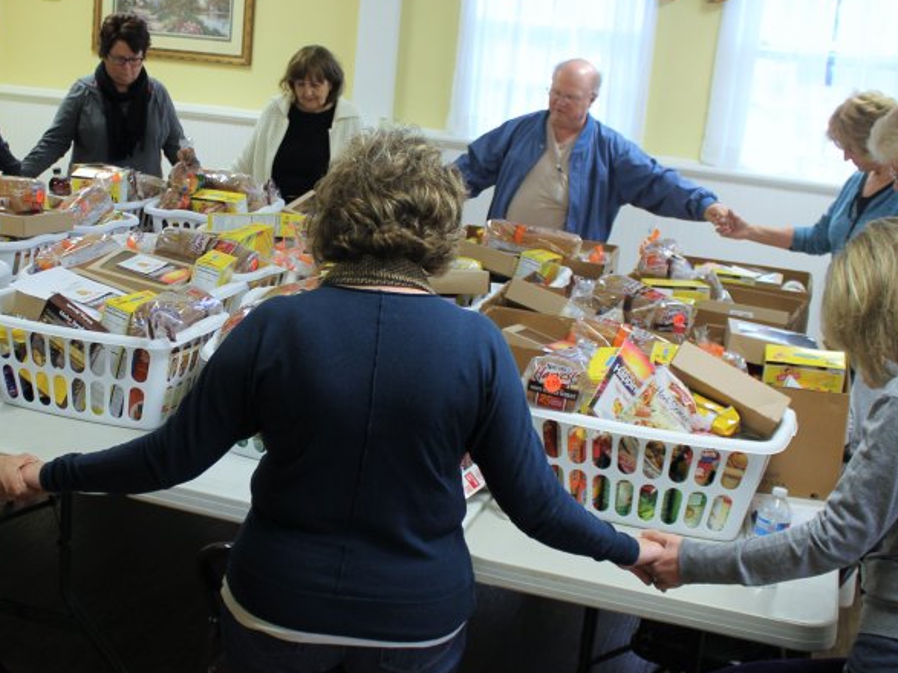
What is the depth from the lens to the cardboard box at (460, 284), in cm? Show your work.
Edges: (430, 282), (489, 283)
Real span parallel to the image plane ≈ 15.4 cm
Span in pixels = √((489 - 430)² + (283 - 282)²) = 59 px
Focal length ≈ 1280 px
Distance from the camera = focal length · real span / span in pixels = 1280 · 15.4 / 59 = 334.1 cm
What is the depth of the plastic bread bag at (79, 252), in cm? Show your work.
Edges: (34, 259), (126, 241)
Real span parallel to the image plane ≈ 23.0 cm
Span in pixels = √((126 - 34)² + (259 - 241)²) = 94 px
Distance from the camera = focal length · real span / span in pixels = 1280 · 23.0 / 94 = 313.2 cm
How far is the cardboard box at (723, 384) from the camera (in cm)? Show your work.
Edges: (671, 359), (780, 423)
Real span parallel to the image plane ≈ 23.6 cm
Span in pixels = √((780 - 671)² + (423 - 359)²) = 126 px
Distance from the camera = focal length · real span / span in pixels = 1280 · 23.6 / 126 = 239.7 cm
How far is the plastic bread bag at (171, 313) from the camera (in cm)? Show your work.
Edges: (132, 335), (206, 292)
Real span parallel to the image plane ≈ 17.2 cm
Span in pixels = √((206 - 132)² + (335 - 292)²) = 86 px
Distance from the camera = focal length · real span / span in pixels = 1280 · 17.2 / 86 = 256.0 cm
